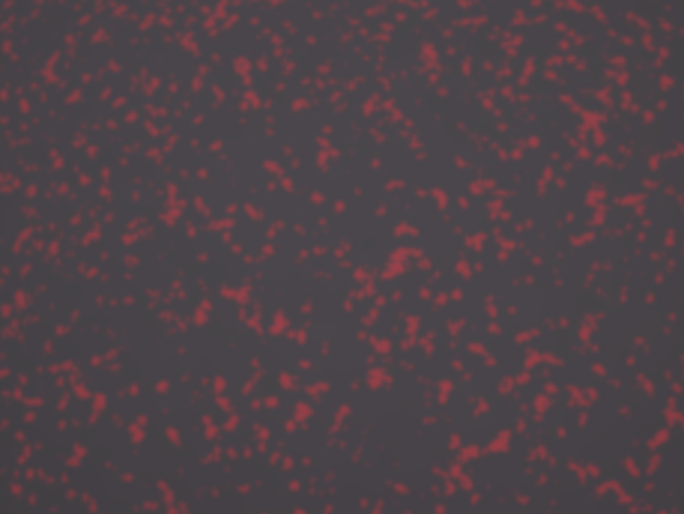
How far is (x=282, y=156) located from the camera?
1.047ft

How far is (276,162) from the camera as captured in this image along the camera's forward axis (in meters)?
0.318

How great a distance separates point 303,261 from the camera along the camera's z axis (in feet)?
0.981

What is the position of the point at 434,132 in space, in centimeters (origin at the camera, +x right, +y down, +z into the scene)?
(4.1, -5.6, 31.8)

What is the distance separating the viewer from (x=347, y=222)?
0.998ft

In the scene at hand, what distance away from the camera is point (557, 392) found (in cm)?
26.9

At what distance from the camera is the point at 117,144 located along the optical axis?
0.330 meters

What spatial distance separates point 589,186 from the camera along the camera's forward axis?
30.1 centimetres

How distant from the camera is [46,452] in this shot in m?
0.277

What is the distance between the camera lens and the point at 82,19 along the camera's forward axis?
364 mm
